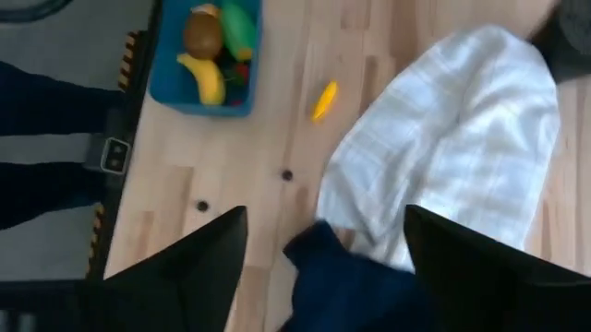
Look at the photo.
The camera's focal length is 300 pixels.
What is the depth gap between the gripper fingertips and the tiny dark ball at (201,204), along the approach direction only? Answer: 11 inches
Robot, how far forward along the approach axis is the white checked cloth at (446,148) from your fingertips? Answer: 12 inches
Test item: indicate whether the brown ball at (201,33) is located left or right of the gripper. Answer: left
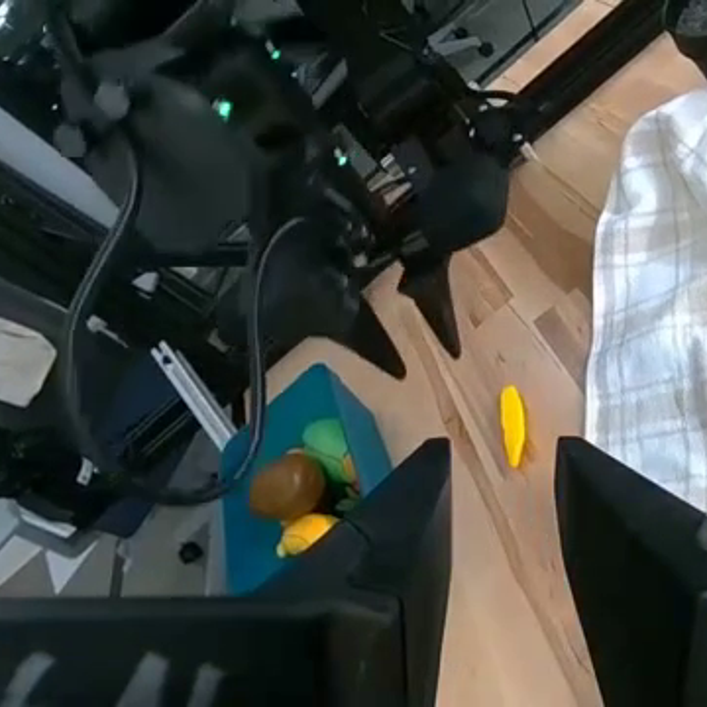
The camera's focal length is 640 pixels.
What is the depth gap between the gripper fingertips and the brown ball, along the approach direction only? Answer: 12 inches
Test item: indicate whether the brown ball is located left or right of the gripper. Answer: left
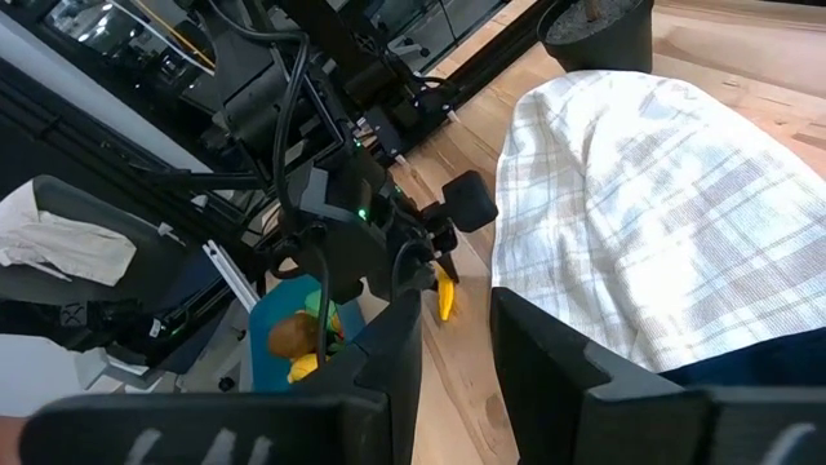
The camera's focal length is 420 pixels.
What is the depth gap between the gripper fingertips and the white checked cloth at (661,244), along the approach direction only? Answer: 8 inches
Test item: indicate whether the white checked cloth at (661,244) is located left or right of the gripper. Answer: right
